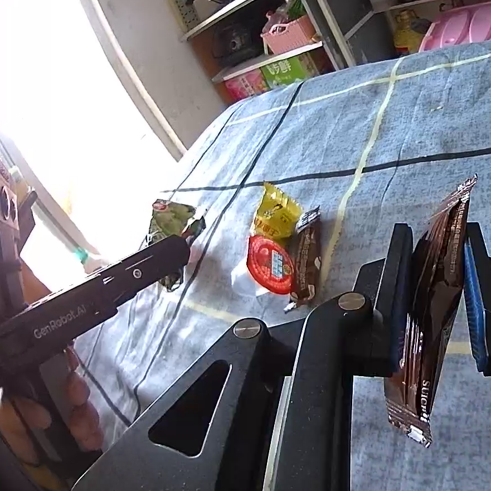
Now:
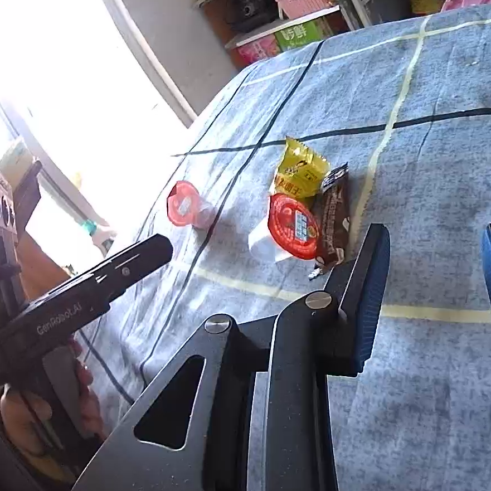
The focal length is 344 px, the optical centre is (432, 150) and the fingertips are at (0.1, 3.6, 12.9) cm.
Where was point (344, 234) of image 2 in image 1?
[316, 272]
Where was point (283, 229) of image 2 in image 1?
[260, 267]
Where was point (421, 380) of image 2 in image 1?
[379, 402]
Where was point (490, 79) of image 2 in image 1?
[452, 125]
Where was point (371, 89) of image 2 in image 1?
[344, 133]
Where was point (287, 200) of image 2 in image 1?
[264, 241]
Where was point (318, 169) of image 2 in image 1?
[292, 212]
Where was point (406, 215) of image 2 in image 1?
[369, 255]
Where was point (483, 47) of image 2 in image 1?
[448, 91]
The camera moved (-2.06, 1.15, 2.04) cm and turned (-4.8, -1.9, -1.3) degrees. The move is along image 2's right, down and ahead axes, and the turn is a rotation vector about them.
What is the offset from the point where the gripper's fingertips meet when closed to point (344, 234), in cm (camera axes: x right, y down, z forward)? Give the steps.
In image 1: (316, 272)
Lens distortion: too large to triangulate
Depth ≈ 21.7 cm
Right of the camera ≈ -5.8 cm
Down from the camera ≈ 5.5 cm
Offset = (right, down, depth) − fingertips = (-5.8, 5.5, 21.7) − (0.1, 3.6, 12.9) = (-5.9, 1.9, 8.8) cm
Between the fingers? no
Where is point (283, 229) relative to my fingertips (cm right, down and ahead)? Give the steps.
In image 1: (260, 267)
Lens distortion: too large to triangulate
Depth ≈ 19.5 cm
Right of the camera ≈ -9.2 cm
Down from the camera ≈ 4.9 cm
Offset = (right, down, depth) − fingertips = (-9.2, 4.9, 19.5) − (0.1, 3.6, 12.9) = (-9.3, 1.3, 6.6) cm
Between the fingers? no
